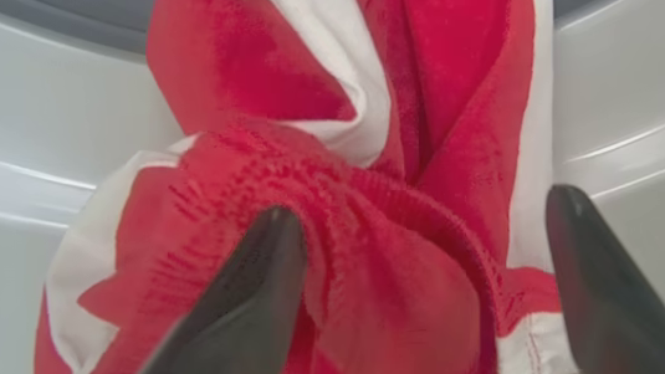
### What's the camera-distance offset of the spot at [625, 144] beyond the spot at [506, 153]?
5.4 cm

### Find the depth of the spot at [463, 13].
16.6 cm

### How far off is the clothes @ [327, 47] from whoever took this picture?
12.6 cm

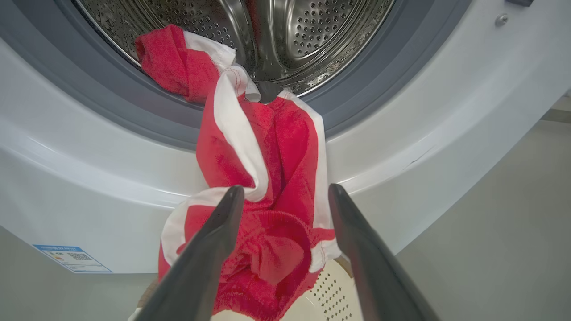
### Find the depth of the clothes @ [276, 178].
17.3 cm

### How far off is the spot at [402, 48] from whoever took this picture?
15.7 cm

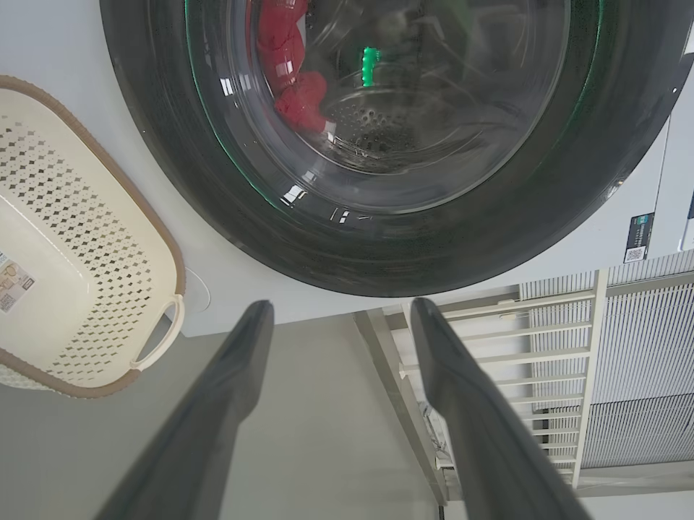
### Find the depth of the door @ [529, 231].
36.2 cm

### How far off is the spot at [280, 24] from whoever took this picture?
37.2 cm

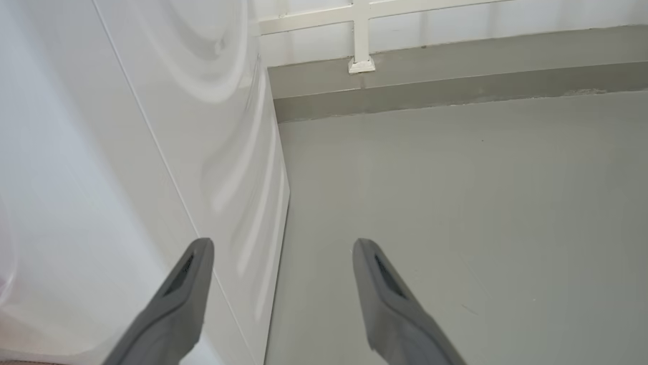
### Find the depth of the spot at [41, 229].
20.0 cm

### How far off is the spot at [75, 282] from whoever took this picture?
23.6 cm

